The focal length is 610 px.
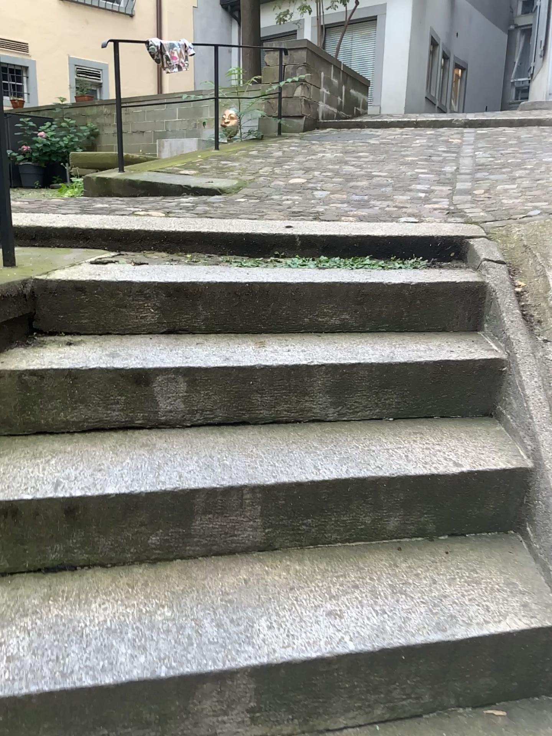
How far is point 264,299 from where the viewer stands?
194 cm

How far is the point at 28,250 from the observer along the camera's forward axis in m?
2.27

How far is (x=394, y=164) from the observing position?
4.25 meters

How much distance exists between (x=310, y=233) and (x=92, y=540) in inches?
65.1

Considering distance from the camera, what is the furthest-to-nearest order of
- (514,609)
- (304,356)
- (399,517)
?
(304,356), (399,517), (514,609)

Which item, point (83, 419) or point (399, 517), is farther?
point (83, 419)

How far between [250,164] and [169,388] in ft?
10.2

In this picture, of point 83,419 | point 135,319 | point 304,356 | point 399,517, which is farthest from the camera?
point 135,319

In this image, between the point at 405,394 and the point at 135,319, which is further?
the point at 135,319

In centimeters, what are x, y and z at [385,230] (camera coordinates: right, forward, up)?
(48, 266, 56)

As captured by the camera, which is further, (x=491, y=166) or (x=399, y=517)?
(x=491, y=166)

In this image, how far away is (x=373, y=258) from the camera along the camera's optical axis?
2.30 metres

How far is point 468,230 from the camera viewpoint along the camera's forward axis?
8.73ft

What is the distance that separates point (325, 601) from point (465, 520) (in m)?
0.46

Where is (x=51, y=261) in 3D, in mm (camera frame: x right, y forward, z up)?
(-781, 2148, 344)

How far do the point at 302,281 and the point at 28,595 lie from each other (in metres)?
1.18

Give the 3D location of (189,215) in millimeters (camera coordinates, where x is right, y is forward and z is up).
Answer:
(-382, 2754, 648)

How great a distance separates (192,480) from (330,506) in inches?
12.8

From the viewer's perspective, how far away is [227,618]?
1.18 metres

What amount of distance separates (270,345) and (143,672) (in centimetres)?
97

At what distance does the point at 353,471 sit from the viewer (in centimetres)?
144

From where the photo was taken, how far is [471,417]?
5.80ft

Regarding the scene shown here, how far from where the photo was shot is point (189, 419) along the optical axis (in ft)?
5.37
